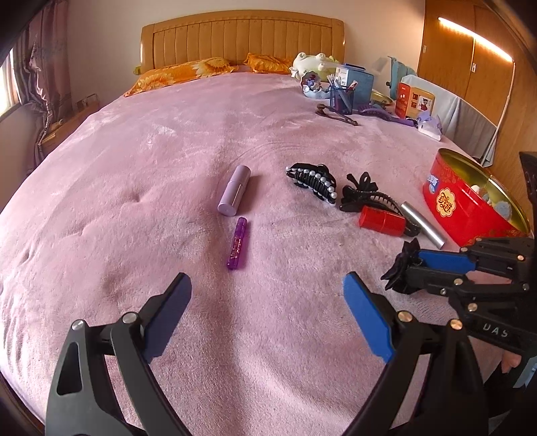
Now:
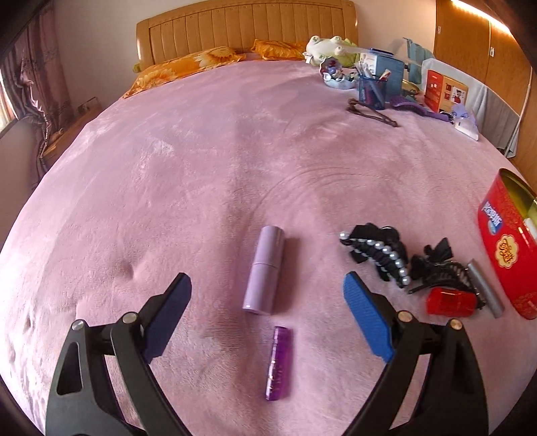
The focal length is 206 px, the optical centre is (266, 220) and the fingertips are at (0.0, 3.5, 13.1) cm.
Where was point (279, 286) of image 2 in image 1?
[243, 197]
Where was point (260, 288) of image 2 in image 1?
[231, 194]
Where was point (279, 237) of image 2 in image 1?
[247, 171]
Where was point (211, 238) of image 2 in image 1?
[201, 174]
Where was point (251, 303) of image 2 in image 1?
[224, 201]
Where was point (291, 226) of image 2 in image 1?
[256, 170]
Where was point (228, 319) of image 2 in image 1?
[207, 214]
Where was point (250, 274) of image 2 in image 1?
[225, 188]
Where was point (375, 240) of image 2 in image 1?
[308, 170]
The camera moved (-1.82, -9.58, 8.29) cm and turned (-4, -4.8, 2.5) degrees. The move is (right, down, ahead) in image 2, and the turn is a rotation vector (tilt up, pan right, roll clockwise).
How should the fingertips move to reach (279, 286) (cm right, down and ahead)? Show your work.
Match in image 1: (243, 197)
Lens distortion: small
Corrected for the turn = (243, 197) rotated by (4, 4.8, -2.5) degrees = (259, 183)
Parallax in y = 183 - 286 = -103 px
Pixels from centre = 183 - 220 = -37 px
Depth = (focal length * move down - pixels from centre * move ahead) / parallax = (206 * (-9.58) - (-37) * 8.29) / (-103) = (-1973.48 - (-306.73)) / (-103) = -1666.75 / (-103) = 16.2 cm
Right of the camera: about 1.0 cm
Down from the camera: about 5.4 cm
Offset = (right, down, depth) - fingertips = (1.0, 5.4, 16.2) - (0.0, 3.5, 13.1) = (1.0, 1.9, 3.1) cm
Between the fingers? no
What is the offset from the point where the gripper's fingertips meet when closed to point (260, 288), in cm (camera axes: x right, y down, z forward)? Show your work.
Match in image 1: (231, 194)
Lens distortion: small
Corrected for the turn = (231, 194) rotated by (4, 4.8, -2.5) degrees = (247, 181)
Parallax in y = 181 - 288 = -107 px
Pixels from centre = 181 - 220 = -39 px
Depth = (focal length * move down - pixels from centre * move ahead) / parallax = (206 * (-9.58) - (-39) * 8.29) / (-107) = (-1973.48 - (-323.31)) / (-107) = -1650.17 / (-107) = 15.4 cm
Right of the camera: about -0.5 cm
Down from the camera: about 5.3 cm
Offset = (right, down, depth) - fingertips = (-0.5, 5.3, 15.4) - (0.0, 3.5, 13.1) = (-0.5, 1.8, 2.3) cm
Between the fingers? no
